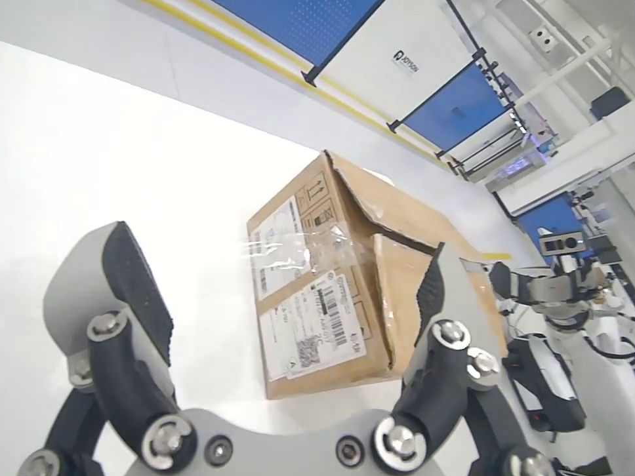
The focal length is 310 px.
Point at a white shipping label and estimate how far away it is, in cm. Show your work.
Location: (313, 330)
Edges: (297, 292), (319, 370)
Span in the image = √((319 - 297)² + (370 - 292)²) = 81 px
Real span ≈ 7.9 cm
Depth = focal length × real span / span in the image = 310 × 7.9 / 81 = 30.2 cm
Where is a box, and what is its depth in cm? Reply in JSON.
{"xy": [343, 248], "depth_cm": 30.2}
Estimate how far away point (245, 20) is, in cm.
209.0
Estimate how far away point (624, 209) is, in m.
4.682
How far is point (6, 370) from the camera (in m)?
0.220
